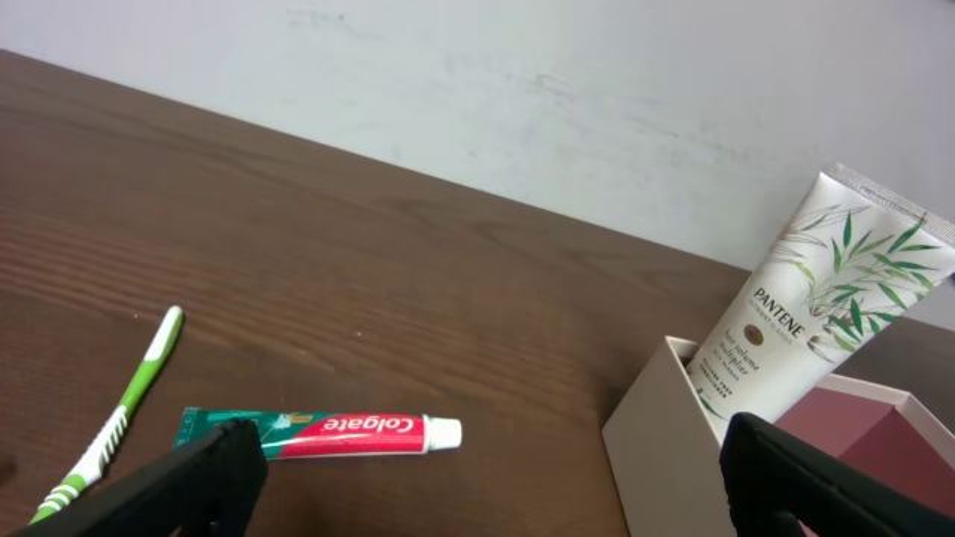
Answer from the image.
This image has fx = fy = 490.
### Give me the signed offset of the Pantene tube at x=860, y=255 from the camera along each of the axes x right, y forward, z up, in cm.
(16.3, 20.7, 0.6)

